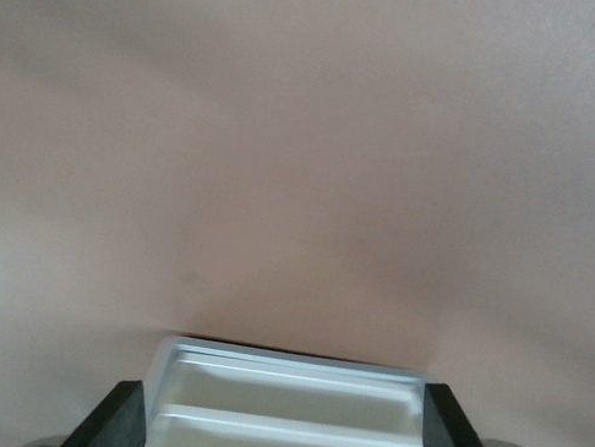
The difference in camera distance, the spot at 327,268 minus the spot at 407,31, is 4.6 inches.
The nearer to the camera, of the spot at 493,5 and the spot at 4,168, is the spot at 493,5.
Along the camera's viewing axis, the spot at 587,366 is 19.5 inches out.
The spot at 179,140 has a depth from the camera of 15.2 inches.
The actual distance between the spot at 407,31 and the spot at 179,140 is close to 7.6 inches.
From the look of it, the spot at 347,191 is 15.8 inches from the camera.
